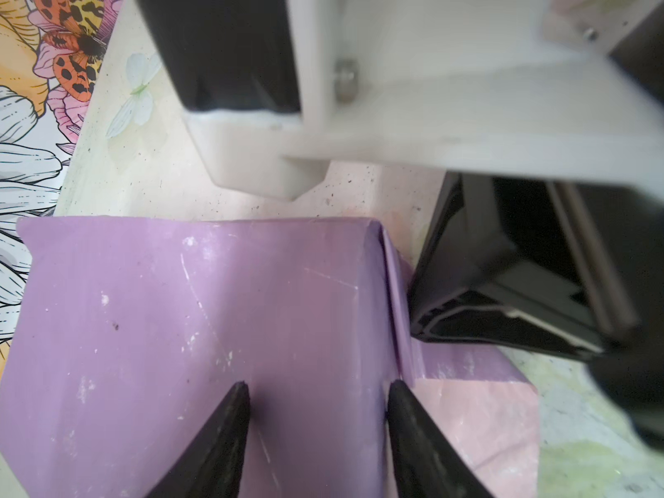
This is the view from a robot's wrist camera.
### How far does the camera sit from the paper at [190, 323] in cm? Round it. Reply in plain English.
Relative to the camera, the paper at [190, 323] sits at a depth of 11 centimetres.

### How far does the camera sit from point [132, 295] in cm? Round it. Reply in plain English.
Relative to the camera, point [132, 295] sits at a depth of 13 centimetres.

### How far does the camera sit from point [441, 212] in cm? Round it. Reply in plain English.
Relative to the camera, point [441, 212] sits at a depth of 9 centimetres.

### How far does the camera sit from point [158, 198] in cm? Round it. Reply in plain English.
Relative to the camera, point [158, 198] sits at a depth of 26 centimetres.

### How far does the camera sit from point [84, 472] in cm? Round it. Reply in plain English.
Relative to the camera, point [84, 472] sits at a depth of 12 centimetres.

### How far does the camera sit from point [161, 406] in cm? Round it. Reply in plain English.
Relative to the camera, point [161, 406] sits at a depth of 11 centimetres.

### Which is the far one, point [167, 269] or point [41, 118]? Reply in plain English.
Of point [167, 269] and point [41, 118], the more distant from the viewpoint is point [41, 118].

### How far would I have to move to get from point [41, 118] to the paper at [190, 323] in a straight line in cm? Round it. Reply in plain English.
The distance of point [41, 118] from the paper at [190, 323] is about 45 centimetres.

